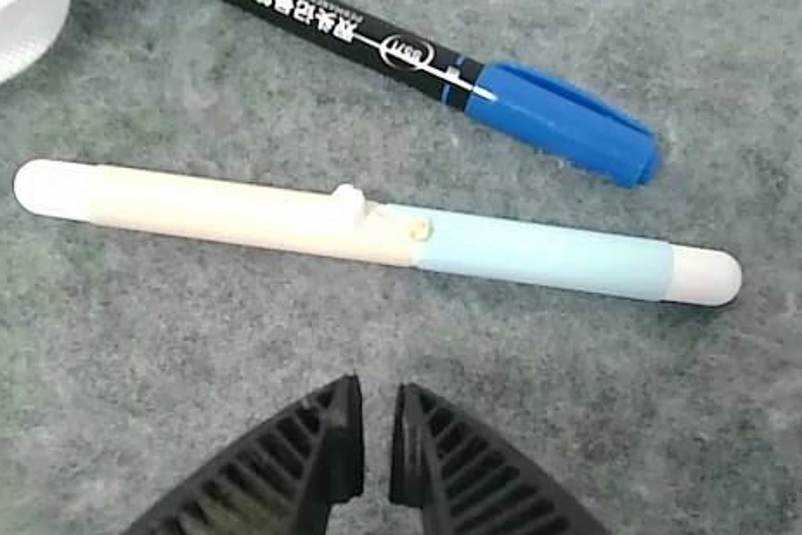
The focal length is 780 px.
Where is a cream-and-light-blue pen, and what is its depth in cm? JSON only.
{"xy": [373, 227], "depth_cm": 15.2}
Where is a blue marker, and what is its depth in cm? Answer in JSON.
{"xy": [355, 30], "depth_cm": 16.8}
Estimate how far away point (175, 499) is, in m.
0.10
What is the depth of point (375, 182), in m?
0.17
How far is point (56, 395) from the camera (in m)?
0.15
